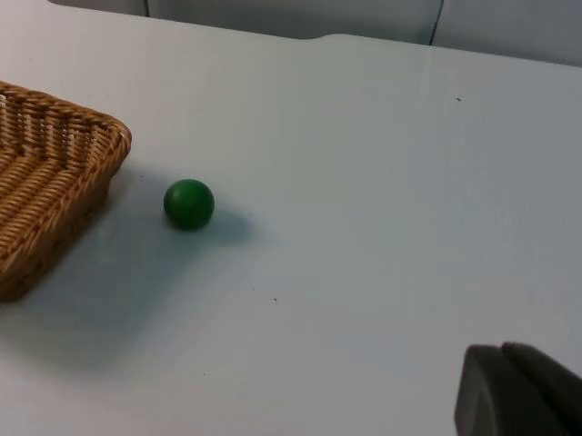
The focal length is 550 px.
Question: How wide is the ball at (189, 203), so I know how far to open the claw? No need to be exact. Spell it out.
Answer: Four centimetres.

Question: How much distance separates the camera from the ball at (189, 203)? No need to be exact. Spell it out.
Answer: Forty-eight centimetres.

